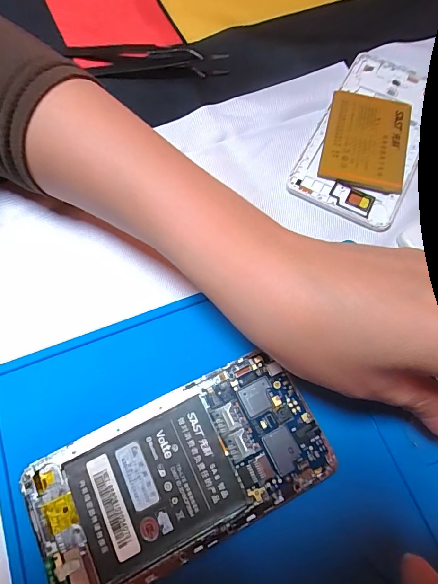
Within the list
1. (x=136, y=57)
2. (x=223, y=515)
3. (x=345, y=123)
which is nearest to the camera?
(x=223, y=515)

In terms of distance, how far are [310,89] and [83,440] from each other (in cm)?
28.0

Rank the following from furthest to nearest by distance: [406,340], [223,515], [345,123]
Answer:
[345,123], [223,515], [406,340]

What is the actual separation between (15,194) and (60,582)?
215mm

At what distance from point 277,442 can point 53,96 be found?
19.5cm

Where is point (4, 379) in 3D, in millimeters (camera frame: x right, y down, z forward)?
(-115, 47, 198)

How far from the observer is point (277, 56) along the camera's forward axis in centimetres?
28.2

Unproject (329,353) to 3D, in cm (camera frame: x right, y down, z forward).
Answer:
(4.2, 2.3, 13.8)

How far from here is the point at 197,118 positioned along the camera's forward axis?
26.6cm

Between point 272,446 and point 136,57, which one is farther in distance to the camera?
point 136,57

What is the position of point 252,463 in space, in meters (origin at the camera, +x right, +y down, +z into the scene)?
(0.016, 0.083, 0.180)

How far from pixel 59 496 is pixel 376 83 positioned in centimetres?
33.6

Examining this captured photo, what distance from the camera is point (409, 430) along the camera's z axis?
19.3cm

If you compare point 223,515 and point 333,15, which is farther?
point 333,15

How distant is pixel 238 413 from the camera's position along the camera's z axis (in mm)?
187

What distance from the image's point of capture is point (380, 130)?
0.824 feet

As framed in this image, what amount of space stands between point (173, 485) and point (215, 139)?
0.217 m

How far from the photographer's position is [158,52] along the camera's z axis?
27.3cm

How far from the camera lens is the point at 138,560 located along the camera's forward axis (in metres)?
0.167

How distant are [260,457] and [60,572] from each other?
0.102 meters

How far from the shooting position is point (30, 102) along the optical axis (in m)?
0.167

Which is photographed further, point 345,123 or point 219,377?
point 345,123

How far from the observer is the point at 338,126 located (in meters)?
0.253
